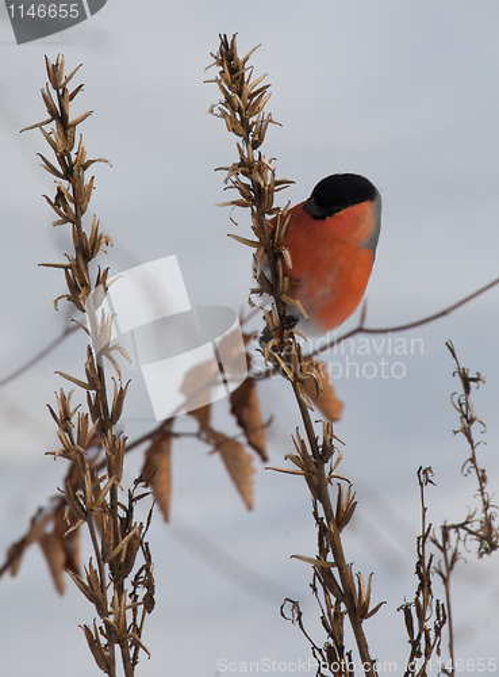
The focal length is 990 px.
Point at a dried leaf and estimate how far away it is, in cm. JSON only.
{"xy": [161, 470], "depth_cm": 54.2}
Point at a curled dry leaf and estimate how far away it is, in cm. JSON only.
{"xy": [249, 416], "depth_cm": 57.2}
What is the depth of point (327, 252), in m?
0.419
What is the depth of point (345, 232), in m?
0.423
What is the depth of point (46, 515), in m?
0.555
